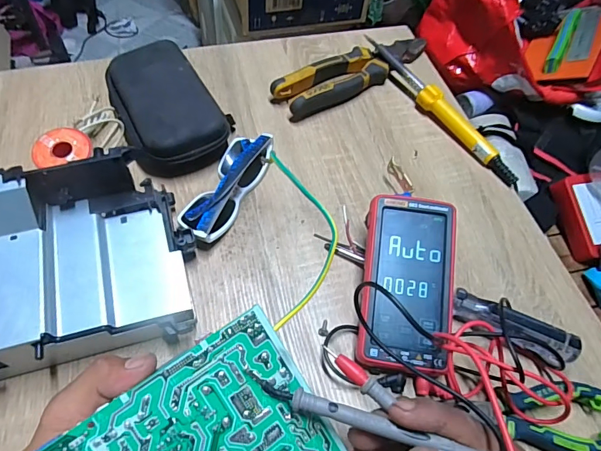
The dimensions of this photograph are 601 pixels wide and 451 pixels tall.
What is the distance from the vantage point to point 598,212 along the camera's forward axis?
2.730ft

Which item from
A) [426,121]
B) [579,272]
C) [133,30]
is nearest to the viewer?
[426,121]

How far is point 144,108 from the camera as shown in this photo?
1.405 ft

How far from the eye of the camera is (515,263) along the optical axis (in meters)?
0.42

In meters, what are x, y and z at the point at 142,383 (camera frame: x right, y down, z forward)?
(-0.088, 0.087, 0.218)

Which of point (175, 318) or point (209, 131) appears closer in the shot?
point (175, 318)

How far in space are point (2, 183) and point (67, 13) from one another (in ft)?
5.76

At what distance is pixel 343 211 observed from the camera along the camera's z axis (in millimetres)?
438

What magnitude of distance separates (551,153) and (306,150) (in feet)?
2.30

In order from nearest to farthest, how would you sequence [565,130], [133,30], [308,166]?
[308,166] → [565,130] → [133,30]

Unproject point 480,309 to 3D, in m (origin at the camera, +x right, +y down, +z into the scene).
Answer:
(0.154, 0.074, 0.368)

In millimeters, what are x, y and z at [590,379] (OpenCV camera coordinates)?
(242, 130, 362)

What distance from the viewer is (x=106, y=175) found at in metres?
0.34

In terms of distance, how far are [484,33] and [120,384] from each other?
93.7 centimetres

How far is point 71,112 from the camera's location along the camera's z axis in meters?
0.48

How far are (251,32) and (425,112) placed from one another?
499mm

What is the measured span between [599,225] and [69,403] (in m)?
0.92

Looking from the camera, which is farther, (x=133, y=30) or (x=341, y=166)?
(x=133, y=30)

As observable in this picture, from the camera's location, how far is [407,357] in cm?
33.5

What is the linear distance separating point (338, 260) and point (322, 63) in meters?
0.27

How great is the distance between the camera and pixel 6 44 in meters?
1.27

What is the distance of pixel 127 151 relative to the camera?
1.107 feet

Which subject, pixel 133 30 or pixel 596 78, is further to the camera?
pixel 133 30
